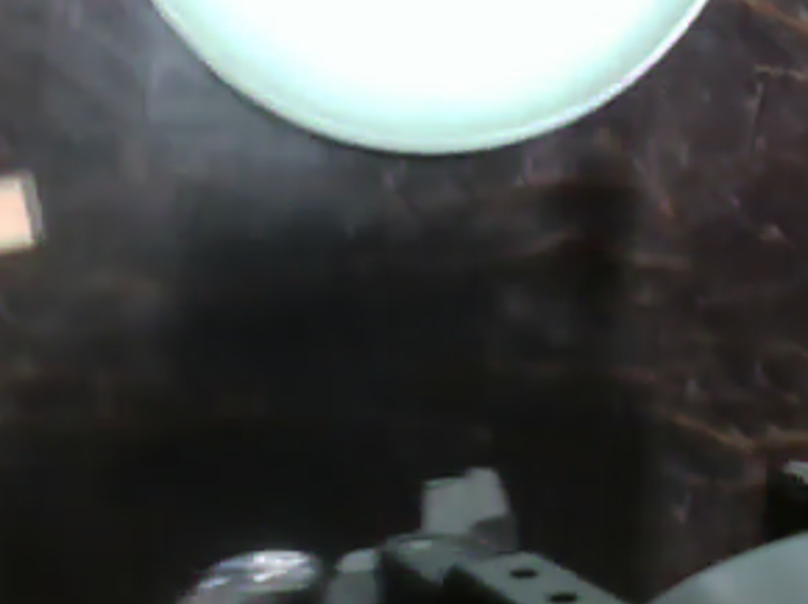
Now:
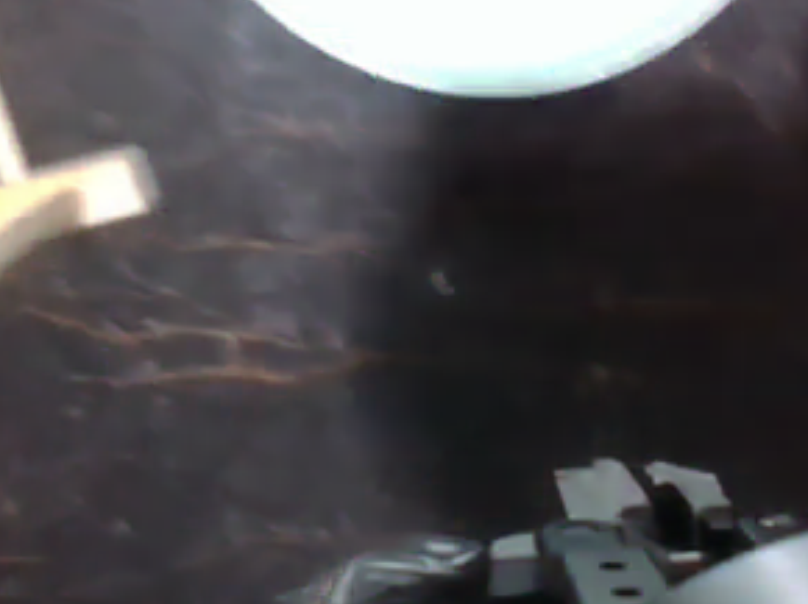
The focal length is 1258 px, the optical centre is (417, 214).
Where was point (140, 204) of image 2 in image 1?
[27, 236]
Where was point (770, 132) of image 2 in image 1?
[661, 214]
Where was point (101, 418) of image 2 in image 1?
out of view
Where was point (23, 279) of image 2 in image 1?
out of view
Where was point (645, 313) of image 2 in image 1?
[530, 384]
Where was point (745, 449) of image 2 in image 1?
[616, 527]
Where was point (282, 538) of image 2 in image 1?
out of view
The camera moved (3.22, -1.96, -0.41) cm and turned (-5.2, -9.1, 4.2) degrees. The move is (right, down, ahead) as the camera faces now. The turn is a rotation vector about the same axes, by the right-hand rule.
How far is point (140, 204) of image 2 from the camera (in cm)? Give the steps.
In image 1: (27, 236)
Lens distortion: small
With the camera's turn undone = (27, 236) rotated by (5.2, 9.1, -4.2) degrees = (235, 143)
Disparity in x = 235 - 140 = 95 px
Pixels from centre = 235 - 417 = -182 px
Depth = (focal length * move right - pixels from centre * move ahead) / disparity = (1258 * 3.22 - (-182) * (-0.41)) / 95 = (4050.76 - 74.62) / 95 = 3976.14 / 95 = 41.9 cm
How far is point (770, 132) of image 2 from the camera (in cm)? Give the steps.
In image 1: (661, 214)
Lens distortion: small
With the camera's turn undone = (661, 214) rotated by (5.2, 9.1, -4.2) degrees = (873, 70)
Disparity in x = 873 - 770 = 103 px
Pixels from centre = 873 - 417 = 456 px
Depth = (focal length * move right - pixels from centre * move ahead) / disparity = (1258 * 3.22 - 456 * (-0.41)) / 103 = (4050.76 - (-186.96)) / 103 = 4237.72 / 103 = 41.1 cm
